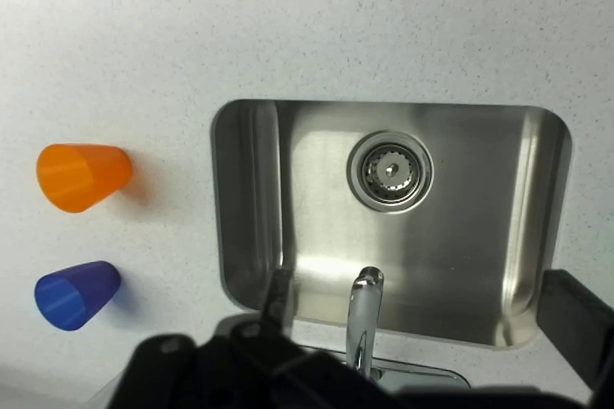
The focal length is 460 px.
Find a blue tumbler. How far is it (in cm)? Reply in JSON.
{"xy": [78, 293], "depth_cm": 55.6}
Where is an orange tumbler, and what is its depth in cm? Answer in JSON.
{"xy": [79, 174], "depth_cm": 50.3}
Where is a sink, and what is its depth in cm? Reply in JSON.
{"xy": [480, 206], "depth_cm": 61.7}
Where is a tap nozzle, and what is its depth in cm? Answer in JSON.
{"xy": [364, 313], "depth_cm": 38.3}
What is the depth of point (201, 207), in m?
0.562
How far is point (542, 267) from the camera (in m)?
0.555
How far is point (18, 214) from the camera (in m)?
0.648
